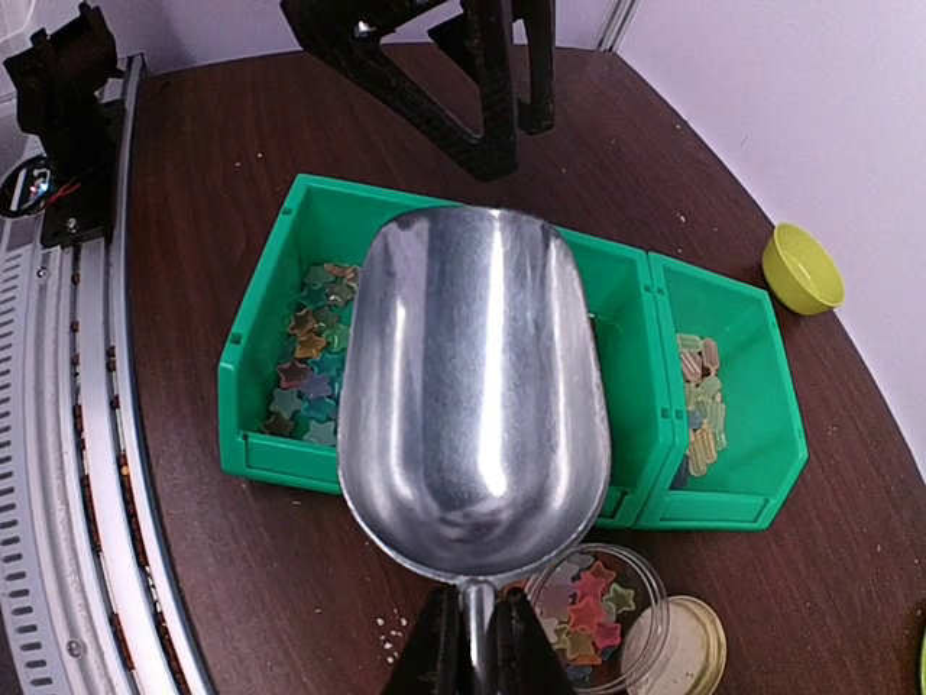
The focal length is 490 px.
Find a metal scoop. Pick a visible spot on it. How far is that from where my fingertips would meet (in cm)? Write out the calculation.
Where the fingertips would meet: at (478, 607), depth: about 9.2 cm
Metal scoop: at (473, 442), depth: about 11.7 cm
Ahead = object depth - fingertip depth = 11.7 - 9.2 = 2.5 cm
Right of the fingertips: about -0.1 cm
Down from the fingertips: about -3.1 cm
Distance = sqrt(ahead^2 + right^2 + down^2) = sqrt(2.5^2 + (-0.1)^2 + (-3.1)^2) = 4.0 cm
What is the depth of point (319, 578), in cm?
24.9
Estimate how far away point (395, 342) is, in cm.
12.5
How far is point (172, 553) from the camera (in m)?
0.23
